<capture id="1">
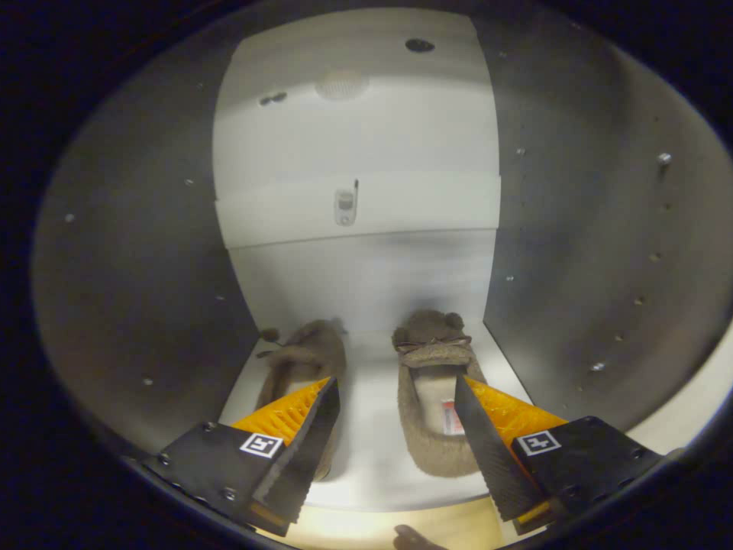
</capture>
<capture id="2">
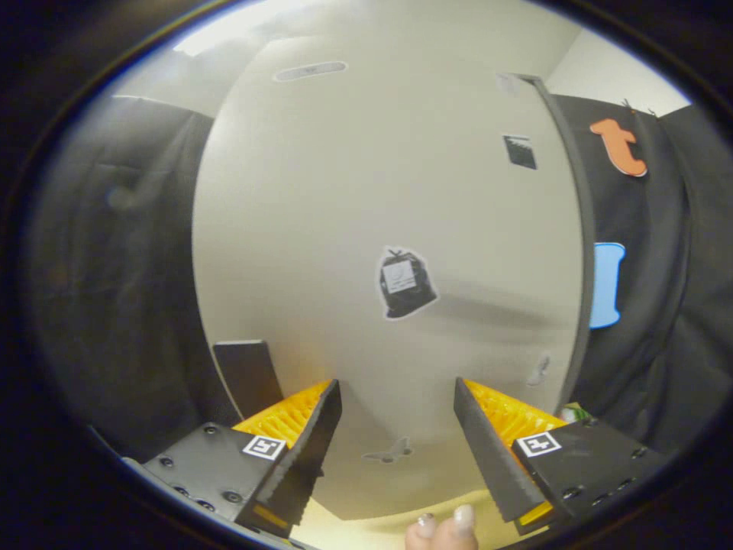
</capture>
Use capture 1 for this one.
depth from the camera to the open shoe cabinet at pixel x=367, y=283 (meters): 0.315
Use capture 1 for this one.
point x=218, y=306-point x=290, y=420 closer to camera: point x=290, y=420
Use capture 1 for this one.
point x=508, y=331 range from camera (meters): 0.252
